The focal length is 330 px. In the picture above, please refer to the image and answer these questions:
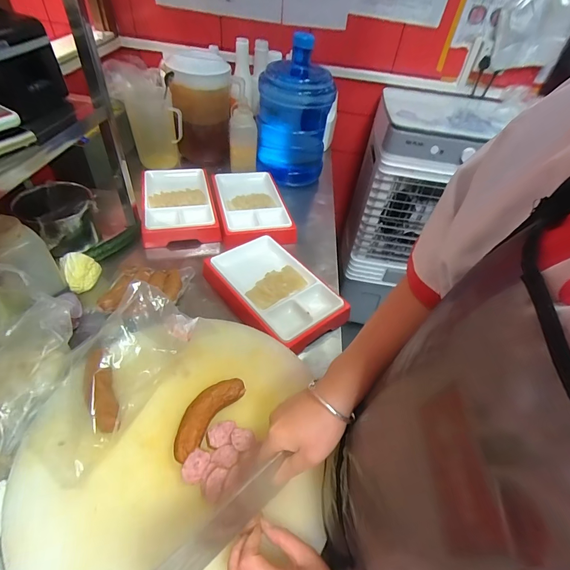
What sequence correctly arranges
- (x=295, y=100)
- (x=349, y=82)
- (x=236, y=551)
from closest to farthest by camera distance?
(x=236, y=551) → (x=295, y=100) → (x=349, y=82)

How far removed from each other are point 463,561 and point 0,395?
0.57m

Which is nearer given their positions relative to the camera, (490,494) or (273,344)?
(490,494)

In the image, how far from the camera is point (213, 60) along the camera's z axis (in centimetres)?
83.9

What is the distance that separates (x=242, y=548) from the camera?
0.35 m

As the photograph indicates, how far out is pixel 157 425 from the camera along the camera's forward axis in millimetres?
470

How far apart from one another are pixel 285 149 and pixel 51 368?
2.651ft

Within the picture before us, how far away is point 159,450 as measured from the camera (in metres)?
0.45

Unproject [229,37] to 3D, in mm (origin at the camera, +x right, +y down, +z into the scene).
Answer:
(-166, -735, 987)

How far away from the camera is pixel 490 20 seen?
95.8 cm

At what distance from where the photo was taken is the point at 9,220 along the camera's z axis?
51.5 centimetres

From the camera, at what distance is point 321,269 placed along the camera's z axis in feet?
2.67

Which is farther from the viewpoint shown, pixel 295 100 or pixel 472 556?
pixel 295 100

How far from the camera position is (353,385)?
35.6 centimetres

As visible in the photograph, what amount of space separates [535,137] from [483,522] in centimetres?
24.1

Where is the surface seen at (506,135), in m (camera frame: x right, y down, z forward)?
(0.164, -0.111, 0.246)

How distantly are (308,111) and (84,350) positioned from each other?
78.6 centimetres

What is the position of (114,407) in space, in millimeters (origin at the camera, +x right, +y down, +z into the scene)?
(-229, 164, 444)

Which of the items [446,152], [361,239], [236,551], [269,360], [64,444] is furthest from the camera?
[361,239]

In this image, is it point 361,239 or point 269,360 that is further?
point 361,239

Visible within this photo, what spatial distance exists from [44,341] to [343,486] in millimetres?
512

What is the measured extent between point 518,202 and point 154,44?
3.555 ft

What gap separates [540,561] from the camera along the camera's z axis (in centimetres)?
14.1
